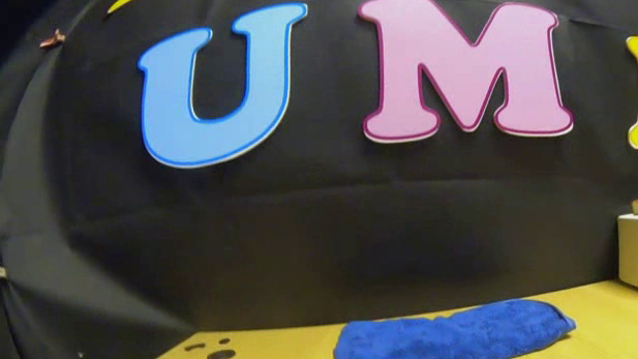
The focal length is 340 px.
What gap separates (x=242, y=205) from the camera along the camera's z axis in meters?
0.562

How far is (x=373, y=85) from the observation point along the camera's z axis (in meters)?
0.526

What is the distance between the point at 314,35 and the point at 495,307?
609 millimetres

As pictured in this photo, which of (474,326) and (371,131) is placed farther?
(371,131)

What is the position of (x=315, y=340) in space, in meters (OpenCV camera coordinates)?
(-0.021, 0.304, 0.506)

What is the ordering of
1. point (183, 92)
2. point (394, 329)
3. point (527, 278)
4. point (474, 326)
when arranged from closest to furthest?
point (474, 326)
point (394, 329)
point (527, 278)
point (183, 92)

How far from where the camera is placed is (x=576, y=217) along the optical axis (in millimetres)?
467

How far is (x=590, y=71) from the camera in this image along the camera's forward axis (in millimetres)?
460

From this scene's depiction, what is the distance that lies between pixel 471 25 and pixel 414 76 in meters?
0.163

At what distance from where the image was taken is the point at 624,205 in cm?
44.1

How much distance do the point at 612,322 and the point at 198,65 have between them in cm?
85.8

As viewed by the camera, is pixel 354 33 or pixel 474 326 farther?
pixel 354 33

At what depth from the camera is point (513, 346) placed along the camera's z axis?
306mm

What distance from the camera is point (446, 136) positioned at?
50.8 centimetres

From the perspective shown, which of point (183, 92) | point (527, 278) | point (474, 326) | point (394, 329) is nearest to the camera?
point (474, 326)

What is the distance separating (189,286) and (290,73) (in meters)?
0.465

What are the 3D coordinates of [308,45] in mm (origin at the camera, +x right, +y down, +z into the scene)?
(-38, -267, 545)

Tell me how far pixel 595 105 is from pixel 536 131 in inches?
6.26

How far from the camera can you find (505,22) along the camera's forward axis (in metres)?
0.488

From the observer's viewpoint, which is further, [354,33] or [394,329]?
[354,33]

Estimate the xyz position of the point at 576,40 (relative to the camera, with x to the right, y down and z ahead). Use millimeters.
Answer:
(452, -361, 468)

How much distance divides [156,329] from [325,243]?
454 mm

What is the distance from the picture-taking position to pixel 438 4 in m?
0.512
